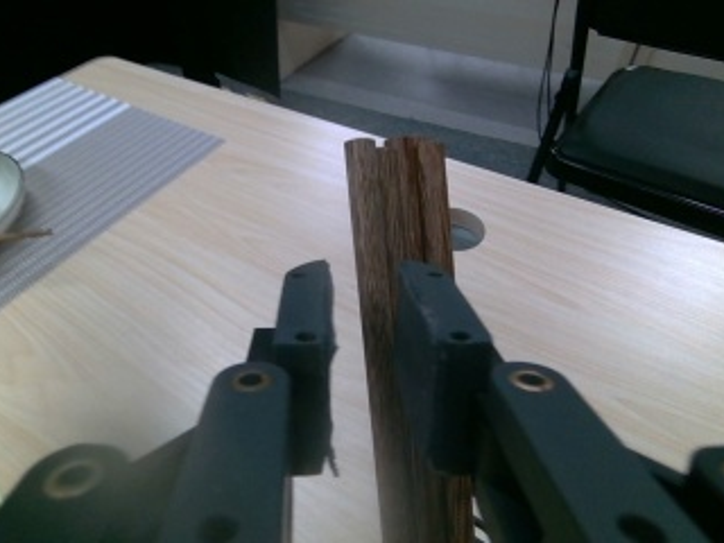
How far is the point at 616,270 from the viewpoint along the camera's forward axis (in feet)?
1.18

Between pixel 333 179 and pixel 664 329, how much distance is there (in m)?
0.27

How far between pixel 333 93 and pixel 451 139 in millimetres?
521

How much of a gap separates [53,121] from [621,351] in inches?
23.19

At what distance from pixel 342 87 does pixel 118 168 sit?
1.58m

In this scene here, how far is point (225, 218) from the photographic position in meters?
0.41

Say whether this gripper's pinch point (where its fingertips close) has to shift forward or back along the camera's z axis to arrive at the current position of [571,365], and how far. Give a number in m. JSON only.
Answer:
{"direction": "forward", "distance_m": 0.196}

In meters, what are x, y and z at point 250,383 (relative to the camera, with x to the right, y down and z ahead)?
(-0.016, 0.016, 0.071)

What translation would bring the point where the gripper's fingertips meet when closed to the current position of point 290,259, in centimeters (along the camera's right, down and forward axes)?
(-5.4, -1.8, 26.0)

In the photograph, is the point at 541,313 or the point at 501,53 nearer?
the point at 541,313

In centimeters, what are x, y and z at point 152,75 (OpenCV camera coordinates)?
(-26.1, -24.4, 58.9)

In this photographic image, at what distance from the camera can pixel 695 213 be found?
2.572 ft

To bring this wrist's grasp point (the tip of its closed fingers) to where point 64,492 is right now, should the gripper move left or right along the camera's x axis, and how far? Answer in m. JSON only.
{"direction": "left", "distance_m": 0.032}

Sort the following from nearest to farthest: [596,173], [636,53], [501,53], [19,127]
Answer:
[19,127], [596,173], [636,53], [501,53]

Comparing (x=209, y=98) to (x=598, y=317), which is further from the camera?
(x=209, y=98)

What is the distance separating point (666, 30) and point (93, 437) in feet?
2.66

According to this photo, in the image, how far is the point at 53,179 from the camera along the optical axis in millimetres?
448

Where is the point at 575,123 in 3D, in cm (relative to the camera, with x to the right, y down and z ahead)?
(37.4, -26.1, 89.8)

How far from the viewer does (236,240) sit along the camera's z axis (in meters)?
0.39

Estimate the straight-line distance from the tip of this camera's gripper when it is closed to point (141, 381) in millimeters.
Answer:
243

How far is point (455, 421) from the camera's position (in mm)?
79

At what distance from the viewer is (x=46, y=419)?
28.3cm

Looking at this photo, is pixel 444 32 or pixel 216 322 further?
pixel 444 32

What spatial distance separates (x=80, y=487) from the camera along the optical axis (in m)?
0.05

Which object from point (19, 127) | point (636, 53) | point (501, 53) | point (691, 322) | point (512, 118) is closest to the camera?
point (691, 322)

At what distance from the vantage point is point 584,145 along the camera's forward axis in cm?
85.7

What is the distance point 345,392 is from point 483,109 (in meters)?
1.65
